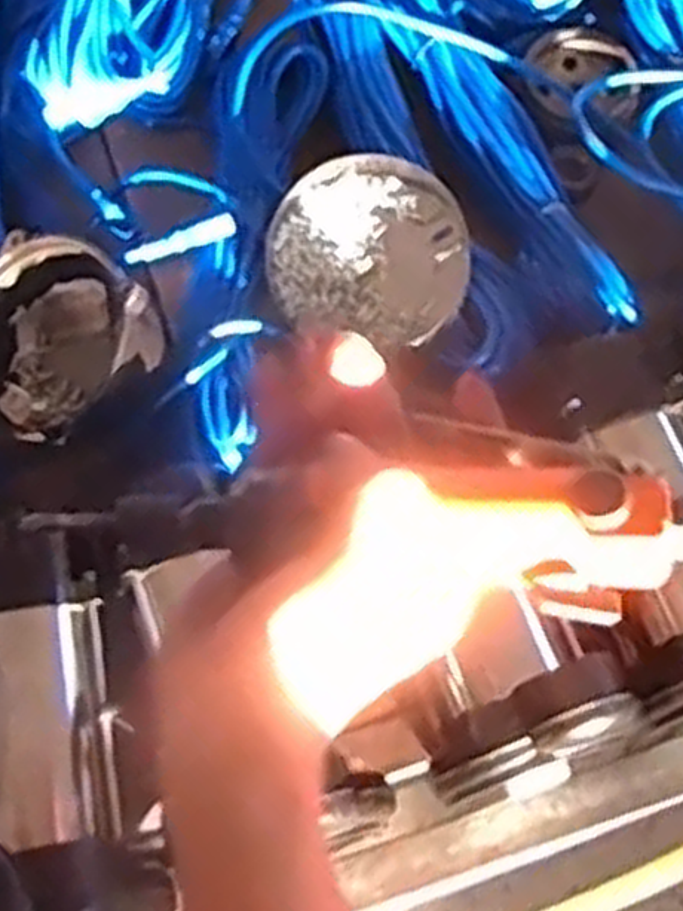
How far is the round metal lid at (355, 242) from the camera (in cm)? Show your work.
Opposite edges: (263, 252), (471, 252)
Physical size ≈ 14.1 cm
Size in pixels = 471 - 263 = 208 px
Focal length ≈ 1180 px
Depth = focal length * physical size / size in pixels = 1180 * 14.1 / 208 = 80.0 cm
